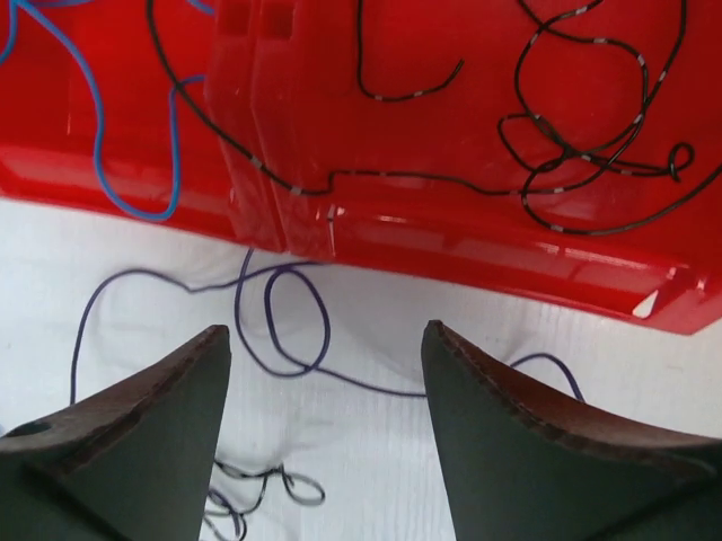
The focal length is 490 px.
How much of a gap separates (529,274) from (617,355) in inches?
2.55

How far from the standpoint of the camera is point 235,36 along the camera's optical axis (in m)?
0.10

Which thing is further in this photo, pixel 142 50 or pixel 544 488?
pixel 142 50

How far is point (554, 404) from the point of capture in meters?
0.09

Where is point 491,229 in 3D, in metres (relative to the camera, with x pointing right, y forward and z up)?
(0.033, 0.128, 0.011)

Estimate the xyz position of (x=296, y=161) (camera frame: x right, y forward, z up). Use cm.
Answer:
(-1.6, 11.5, 2.6)

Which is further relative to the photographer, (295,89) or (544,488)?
(295,89)

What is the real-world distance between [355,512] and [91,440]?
0.16m

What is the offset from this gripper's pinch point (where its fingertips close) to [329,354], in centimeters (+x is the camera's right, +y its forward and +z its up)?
(0.0, 4.3, -1.5)

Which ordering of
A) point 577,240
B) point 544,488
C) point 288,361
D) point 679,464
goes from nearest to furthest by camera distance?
point 679,464
point 544,488
point 577,240
point 288,361

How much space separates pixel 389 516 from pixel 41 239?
0.19 meters

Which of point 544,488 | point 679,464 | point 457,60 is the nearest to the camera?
point 679,464

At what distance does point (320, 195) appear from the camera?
0.13 m

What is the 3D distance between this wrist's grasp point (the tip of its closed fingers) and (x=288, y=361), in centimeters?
5.3

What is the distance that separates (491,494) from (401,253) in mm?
70

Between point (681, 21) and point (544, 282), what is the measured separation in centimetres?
8.6

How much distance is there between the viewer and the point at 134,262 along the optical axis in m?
0.20

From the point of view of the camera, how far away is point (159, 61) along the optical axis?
0.17 metres

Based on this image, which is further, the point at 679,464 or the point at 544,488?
the point at 544,488

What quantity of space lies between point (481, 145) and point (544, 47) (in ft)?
0.11

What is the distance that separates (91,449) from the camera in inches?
2.41

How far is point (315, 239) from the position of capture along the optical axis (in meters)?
0.14

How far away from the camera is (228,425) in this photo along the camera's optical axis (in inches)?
8.00

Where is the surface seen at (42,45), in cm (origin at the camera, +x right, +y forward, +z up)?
(-11.0, 15.9, 7.7)

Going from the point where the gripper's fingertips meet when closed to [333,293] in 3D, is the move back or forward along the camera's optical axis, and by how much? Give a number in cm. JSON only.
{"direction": "forward", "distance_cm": 3.9}

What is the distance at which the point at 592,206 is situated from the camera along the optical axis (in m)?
0.16

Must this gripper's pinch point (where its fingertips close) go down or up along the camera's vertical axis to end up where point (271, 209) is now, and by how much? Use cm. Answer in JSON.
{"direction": "up", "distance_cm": 3.4}
